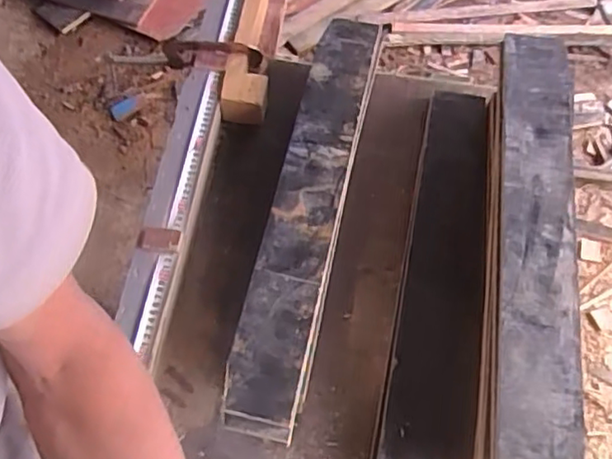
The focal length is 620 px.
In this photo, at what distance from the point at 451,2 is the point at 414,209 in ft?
4.04

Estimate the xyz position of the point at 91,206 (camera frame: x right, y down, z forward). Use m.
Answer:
(-0.121, -0.013, 0.349)

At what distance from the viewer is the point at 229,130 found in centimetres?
92.3

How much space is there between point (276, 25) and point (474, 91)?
0.35m

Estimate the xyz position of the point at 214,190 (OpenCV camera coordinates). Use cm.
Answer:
(-13.0, -5.5, 87.5)

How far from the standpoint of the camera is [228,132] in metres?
0.92

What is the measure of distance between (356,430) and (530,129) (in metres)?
0.42

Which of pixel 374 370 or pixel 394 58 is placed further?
pixel 394 58

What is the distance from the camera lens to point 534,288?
26.29 inches

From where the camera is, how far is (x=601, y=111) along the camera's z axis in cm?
177.2

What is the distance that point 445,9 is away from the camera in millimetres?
1871

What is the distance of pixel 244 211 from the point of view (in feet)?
2.77

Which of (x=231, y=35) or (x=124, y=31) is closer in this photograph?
(x=231, y=35)

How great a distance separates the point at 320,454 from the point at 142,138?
120.3cm

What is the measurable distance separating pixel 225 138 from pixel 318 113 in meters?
0.17

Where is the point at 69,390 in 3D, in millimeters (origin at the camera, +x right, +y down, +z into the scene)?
(-147, 100, 385)

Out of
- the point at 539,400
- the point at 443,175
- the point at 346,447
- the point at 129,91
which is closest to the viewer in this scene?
the point at 539,400

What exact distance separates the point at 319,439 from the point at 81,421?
16.09 inches

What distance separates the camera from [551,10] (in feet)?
6.29

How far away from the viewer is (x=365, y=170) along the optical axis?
0.92m

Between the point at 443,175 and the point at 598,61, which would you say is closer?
the point at 443,175

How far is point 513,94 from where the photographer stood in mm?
794

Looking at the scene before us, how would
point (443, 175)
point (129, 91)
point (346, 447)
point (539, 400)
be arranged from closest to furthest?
point (539, 400) < point (346, 447) < point (443, 175) < point (129, 91)
